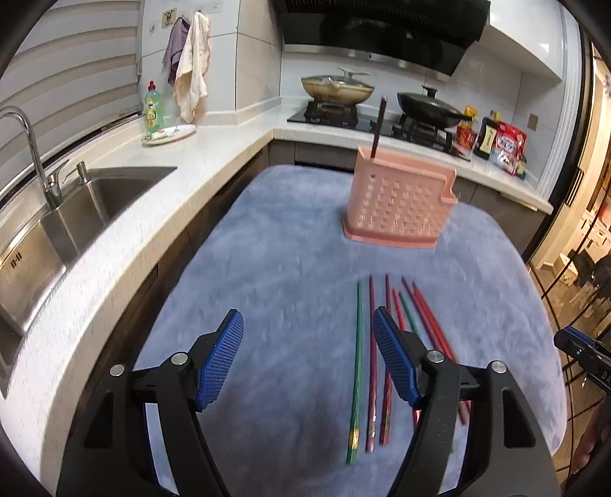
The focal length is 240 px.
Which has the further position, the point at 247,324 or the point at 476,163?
the point at 476,163

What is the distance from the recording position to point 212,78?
0.62m

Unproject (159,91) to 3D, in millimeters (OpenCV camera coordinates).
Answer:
(-579, -616, 635)

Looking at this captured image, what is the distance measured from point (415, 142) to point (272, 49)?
2.615 feet

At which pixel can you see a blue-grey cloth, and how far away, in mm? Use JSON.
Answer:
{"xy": [275, 249], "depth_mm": 363}

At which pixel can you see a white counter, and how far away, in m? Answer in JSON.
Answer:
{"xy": [126, 244], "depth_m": 0.259}

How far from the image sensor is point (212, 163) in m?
0.46

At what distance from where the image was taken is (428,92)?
740 mm

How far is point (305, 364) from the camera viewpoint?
0.767ft

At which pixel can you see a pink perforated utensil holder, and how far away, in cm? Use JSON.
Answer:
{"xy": [401, 206], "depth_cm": 34.4}

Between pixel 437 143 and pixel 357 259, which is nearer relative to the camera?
pixel 357 259

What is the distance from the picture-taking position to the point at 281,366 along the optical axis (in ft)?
0.76

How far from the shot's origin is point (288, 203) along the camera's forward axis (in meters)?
0.46

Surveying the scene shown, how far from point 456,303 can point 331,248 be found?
0.23 m

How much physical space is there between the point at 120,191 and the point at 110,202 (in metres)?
0.08

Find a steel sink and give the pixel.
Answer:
(95, 199)

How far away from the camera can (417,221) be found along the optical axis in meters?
0.36

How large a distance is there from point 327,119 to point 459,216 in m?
0.63

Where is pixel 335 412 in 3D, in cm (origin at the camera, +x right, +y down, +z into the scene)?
(2.9, 16.7, 19.6)

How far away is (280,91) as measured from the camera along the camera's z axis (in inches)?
44.00

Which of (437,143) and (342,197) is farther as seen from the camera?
(437,143)
